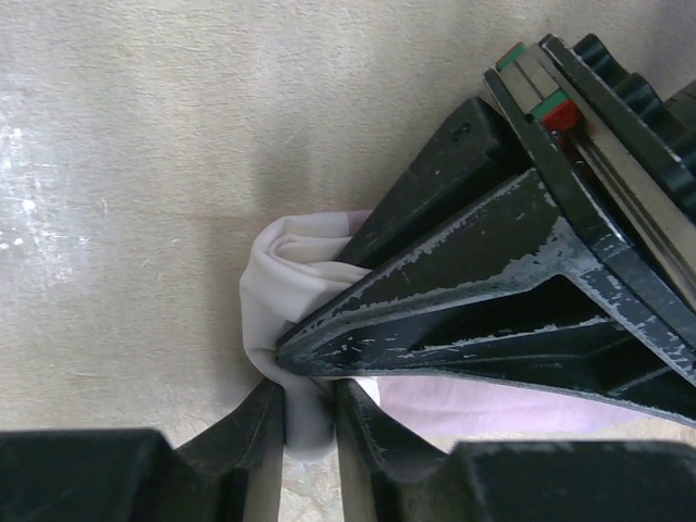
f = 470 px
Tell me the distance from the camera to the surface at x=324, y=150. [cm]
12.7 centimeters

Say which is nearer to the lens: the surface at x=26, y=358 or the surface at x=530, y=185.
the surface at x=530, y=185

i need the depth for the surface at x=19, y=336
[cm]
11.9 centimeters

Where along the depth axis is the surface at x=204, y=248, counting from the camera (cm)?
12.7 centimeters

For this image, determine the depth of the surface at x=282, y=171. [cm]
12.5 centimeters

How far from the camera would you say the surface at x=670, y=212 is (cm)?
7.2 centimeters

